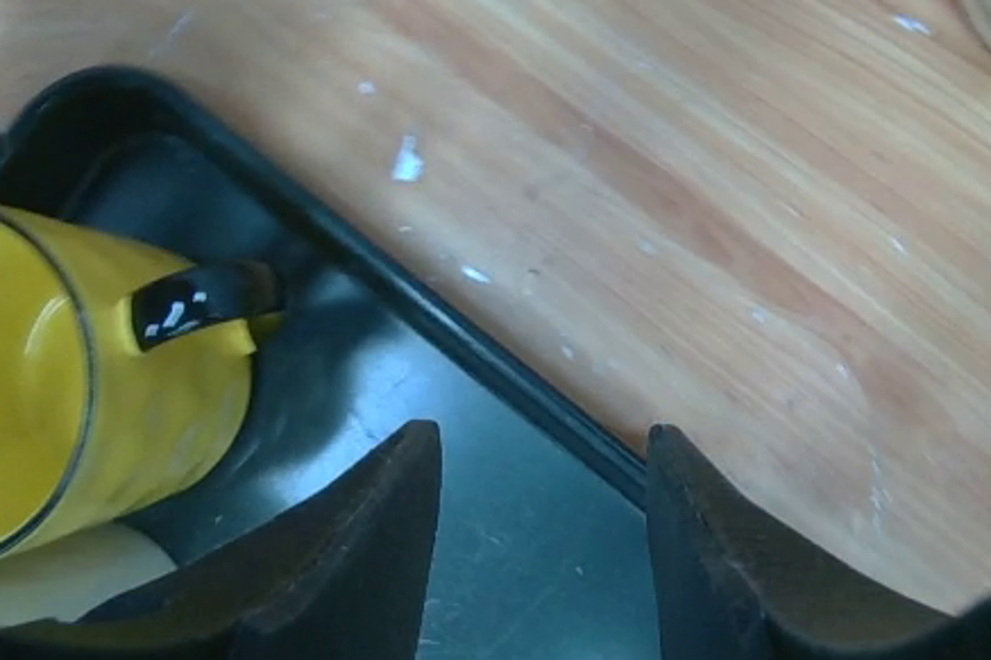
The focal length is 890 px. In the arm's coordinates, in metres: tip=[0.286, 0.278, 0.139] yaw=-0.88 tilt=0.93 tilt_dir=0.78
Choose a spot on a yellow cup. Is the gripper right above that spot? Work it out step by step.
Yellow cup: pixel (57, 370)
Where the gripper would land: (596, 419)
Offset right in the image ≈ -0.178 m
Offset up in the image ≈ 0.014 m
Image right, in the arm's axes = (cos(yaw), sin(yaw)) = (cos(-0.88), sin(-0.88)) = (0.637, -0.771)
Image up, in the arm's axes = (-sin(yaw), cos(yaw)) = (0.771, 0.637)
Move = offset right × image right + offset up × image up = -0.178 × (0.637, -0.771) + 0.014 × (0.771, 0.637) = (-0.103, 0.146) m
New position = tip + move = (0.286, 0.278) + (-0.103, 0.146) = (0.183, 0.424) m
Length of the move = √((-0.103)² + 0.146²) = 0.179 m
Lined up (within 0.02 m)? 0.179 ≥ 0.02, so no
